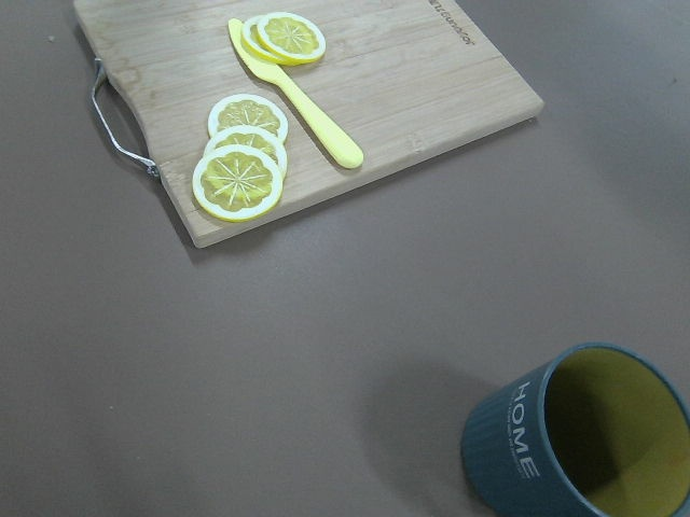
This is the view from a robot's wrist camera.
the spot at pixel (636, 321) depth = 377 millimetres
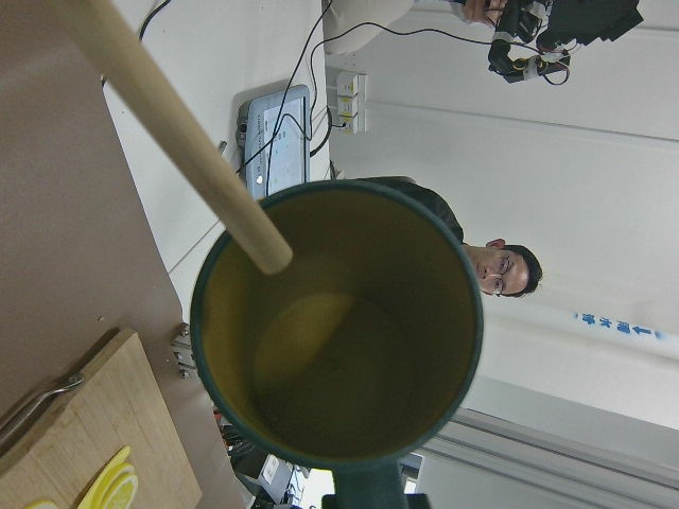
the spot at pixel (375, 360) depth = 167 millimetres
